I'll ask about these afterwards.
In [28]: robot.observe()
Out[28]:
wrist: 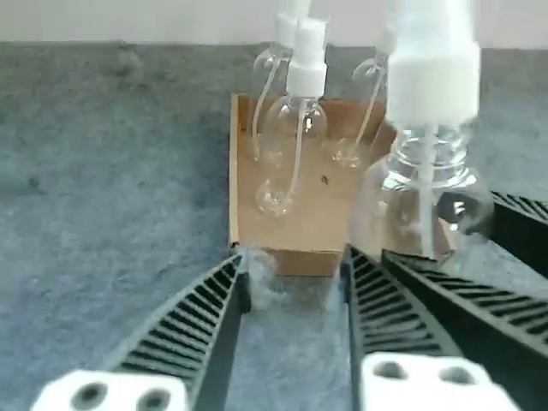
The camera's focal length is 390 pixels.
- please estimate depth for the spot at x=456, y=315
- 8.9 centimeters or so.
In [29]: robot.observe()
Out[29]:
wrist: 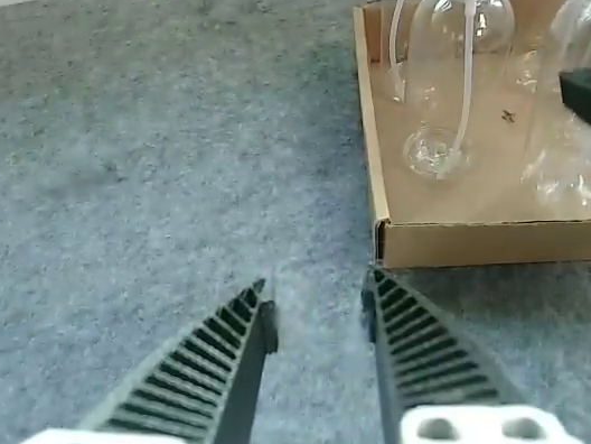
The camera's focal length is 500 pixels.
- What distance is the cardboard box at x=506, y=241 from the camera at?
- Depth: 21.7 centimeters.
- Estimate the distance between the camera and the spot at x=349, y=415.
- The depth is 20.6 centimeters.
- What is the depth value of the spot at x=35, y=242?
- 27.2 centimeters, roughly.
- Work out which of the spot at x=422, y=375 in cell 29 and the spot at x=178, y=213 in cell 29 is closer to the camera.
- The spot at x=422, y=375 in cell 29 is closest.
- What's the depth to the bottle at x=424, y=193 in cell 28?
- I'd estimate 11.2 centimeters.
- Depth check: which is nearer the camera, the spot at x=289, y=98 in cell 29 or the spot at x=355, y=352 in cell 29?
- That would be the spot at x=355, y=352 in cell 29.
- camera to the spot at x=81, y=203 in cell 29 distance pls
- Maybe 28.3 centimeters.
